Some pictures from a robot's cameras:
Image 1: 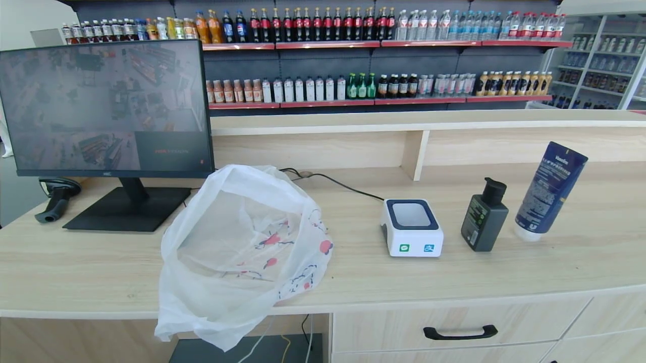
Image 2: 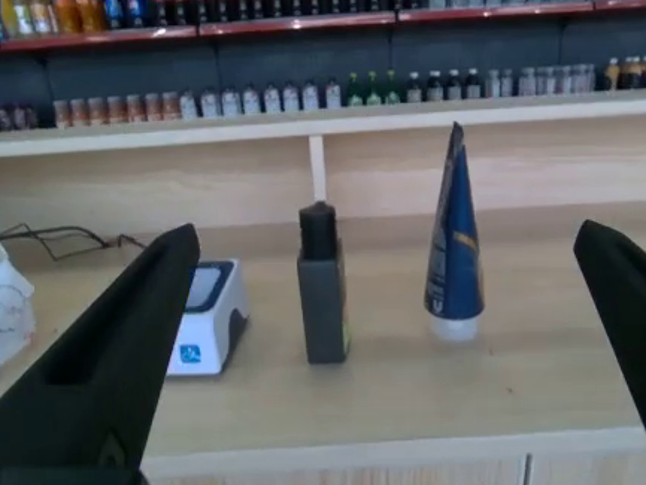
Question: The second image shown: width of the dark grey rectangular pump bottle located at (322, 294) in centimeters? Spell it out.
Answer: Four centimetres.

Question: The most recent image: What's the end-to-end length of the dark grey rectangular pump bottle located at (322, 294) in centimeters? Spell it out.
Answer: Fourteen centimetres.

